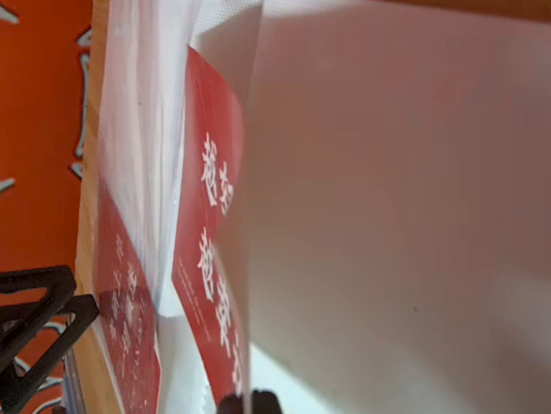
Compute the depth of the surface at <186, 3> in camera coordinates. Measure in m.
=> 0.213 m
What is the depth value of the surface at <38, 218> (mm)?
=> 555 mm
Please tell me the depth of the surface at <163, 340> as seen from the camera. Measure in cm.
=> 24.2 cm
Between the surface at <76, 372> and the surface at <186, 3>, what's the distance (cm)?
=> 46.1 cm
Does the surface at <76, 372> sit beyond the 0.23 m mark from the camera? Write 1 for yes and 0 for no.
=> 1
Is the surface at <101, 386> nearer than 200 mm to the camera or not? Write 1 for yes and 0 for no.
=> 0
